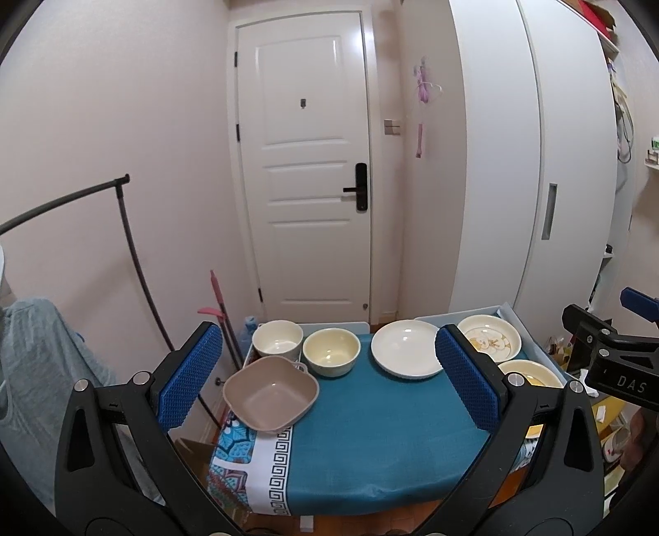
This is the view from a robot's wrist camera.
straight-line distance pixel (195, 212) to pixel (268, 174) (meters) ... 0.56
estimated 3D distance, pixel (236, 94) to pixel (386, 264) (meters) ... 1.43
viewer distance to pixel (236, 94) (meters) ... 1.25
